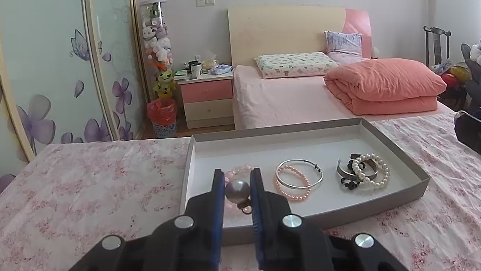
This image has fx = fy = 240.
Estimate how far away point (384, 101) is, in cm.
109.9
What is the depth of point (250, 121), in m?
1.221
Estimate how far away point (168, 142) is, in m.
0.453
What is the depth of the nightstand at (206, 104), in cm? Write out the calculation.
Actual size ≈ 46.1 cm
Endpoints: (204, 74), (209, 126)
Size in pixels = √((209 − 204)² + (126 − 74)²) = 52 px
Depth = focal length × actual size / size in pixels = 240 × 46.1 / 52 = 212.8 cm
